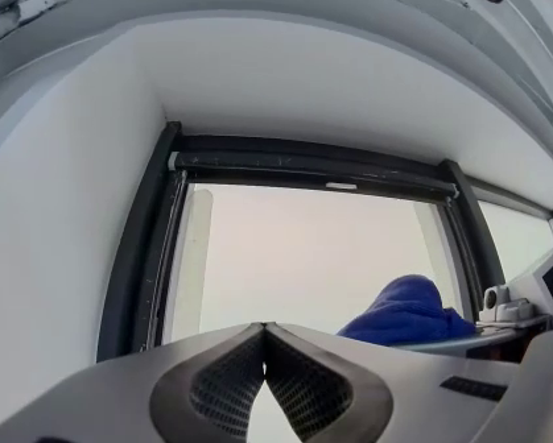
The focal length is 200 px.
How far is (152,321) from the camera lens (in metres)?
0.280

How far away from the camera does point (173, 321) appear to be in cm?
35.4

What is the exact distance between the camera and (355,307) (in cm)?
42.8

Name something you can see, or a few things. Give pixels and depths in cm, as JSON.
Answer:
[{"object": "cloth", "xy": [407, 309], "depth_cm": 12.7}]

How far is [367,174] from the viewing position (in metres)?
0.461

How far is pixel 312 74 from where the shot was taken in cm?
36.4

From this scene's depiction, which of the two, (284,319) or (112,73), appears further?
(284,319)

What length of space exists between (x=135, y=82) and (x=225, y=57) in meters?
0.182

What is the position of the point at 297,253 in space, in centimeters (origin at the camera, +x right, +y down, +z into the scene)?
(5.0, 7.7, 46.7)

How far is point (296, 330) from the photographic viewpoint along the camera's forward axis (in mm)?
92

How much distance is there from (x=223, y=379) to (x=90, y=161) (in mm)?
321

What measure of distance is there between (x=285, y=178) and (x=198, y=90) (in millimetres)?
288

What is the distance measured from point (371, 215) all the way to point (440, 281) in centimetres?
28.8

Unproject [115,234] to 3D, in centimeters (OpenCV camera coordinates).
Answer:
(-28.2, 2.1, 28.8)

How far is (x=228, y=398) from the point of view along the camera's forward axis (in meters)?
0.064

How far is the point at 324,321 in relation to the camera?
1.332 feet

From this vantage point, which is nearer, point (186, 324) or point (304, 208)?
point (186, 324)

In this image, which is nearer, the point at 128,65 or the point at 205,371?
the point at 205,371
